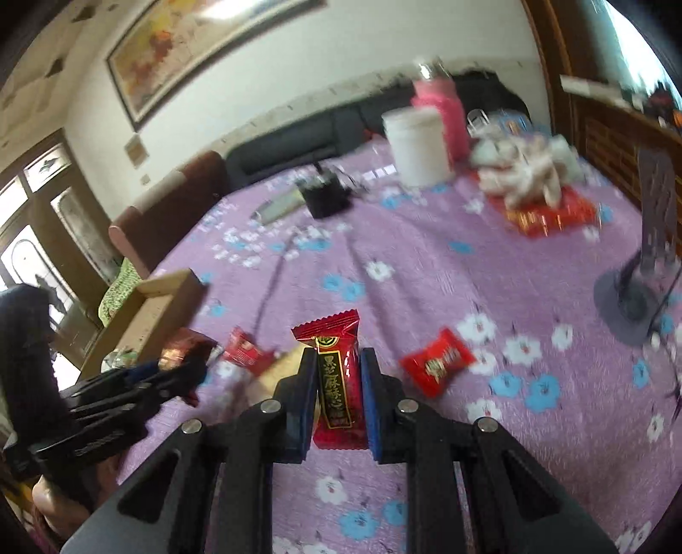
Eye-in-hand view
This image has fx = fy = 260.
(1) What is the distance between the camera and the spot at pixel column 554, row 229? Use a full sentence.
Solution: The spot at pixel column 554, row 229 lies at roughly 19.0 cm from the camera.
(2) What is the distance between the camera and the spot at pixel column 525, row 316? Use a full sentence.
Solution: Relative to the camera, the spot at pixel column 525, row 316 sits at a depth of 15.3 cm.
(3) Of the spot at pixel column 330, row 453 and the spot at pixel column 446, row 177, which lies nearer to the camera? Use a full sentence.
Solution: Of the spot at pixel column 330, row 453 and the spot at pixel column 446, row 177, the camera is closer to the spot at pixel column 330, row 453.
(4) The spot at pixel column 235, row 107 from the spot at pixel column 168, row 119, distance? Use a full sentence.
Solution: The actual distance between the spot at pixel column 235, row 107 and the spot at pixel column 168, row 119 is close to 68.7 cm.
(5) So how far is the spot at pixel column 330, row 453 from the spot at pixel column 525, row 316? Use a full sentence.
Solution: The spot at pixel column 525, row 316 lies at a distance from the spot at pixel column 330, row 453 of about 16.3 cm.
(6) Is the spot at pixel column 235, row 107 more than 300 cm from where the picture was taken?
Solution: no
